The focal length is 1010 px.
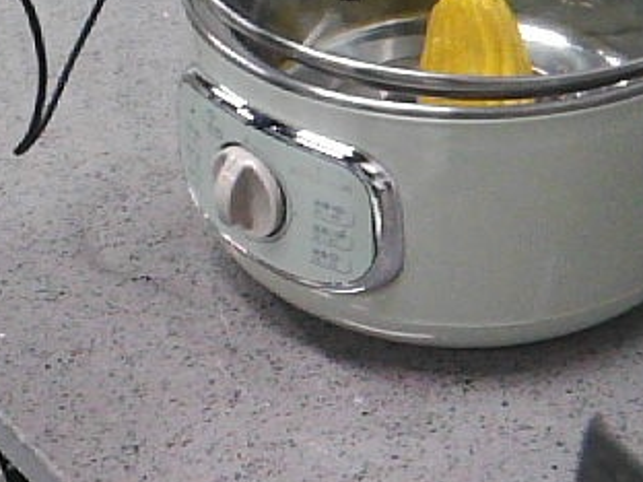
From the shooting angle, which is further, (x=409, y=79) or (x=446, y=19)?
(x=446, y=19)

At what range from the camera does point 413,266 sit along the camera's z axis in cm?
38.7

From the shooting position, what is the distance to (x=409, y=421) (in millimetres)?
418

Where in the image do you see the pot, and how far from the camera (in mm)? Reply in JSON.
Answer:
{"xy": [505, 233], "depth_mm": 376}

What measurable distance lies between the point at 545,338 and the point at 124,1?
409 millimetres

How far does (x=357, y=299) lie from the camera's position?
1.334ft

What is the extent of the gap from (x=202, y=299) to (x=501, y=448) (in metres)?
0.153

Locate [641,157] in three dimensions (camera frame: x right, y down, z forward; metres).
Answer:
(0.111, -0.029, 0.368)

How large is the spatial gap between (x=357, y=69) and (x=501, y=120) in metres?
0.051

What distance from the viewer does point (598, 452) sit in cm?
11.0

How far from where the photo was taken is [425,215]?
1.216ft

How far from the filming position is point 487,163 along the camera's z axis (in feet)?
1.170

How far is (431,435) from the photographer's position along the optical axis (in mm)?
413

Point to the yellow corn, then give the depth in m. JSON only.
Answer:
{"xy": [472, 27], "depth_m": 0.469}

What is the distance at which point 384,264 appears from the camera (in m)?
0.383

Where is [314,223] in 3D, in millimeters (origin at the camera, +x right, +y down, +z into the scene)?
(-3, -7, 384)

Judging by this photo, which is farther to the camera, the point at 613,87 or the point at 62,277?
the point at 62,277

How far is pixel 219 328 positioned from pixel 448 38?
168 millimetres
